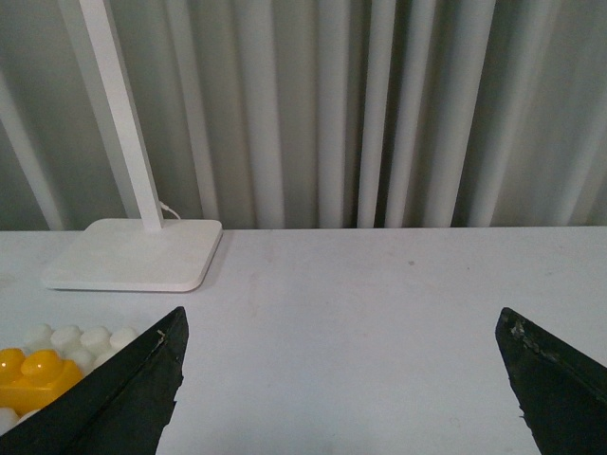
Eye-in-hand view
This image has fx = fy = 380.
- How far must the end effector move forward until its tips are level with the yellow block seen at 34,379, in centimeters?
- Close to 12.6 cm.
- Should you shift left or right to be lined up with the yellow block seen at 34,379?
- Left for the yellow block seen at 34,379.
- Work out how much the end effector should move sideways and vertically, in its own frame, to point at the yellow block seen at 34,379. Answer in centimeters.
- Move 22.7 cm left and 18.6 cm down.
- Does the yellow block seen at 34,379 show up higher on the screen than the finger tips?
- No.
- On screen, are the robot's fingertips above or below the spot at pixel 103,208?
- The robot's fingertips appear below the spot at pixel 103,208 in the picture.
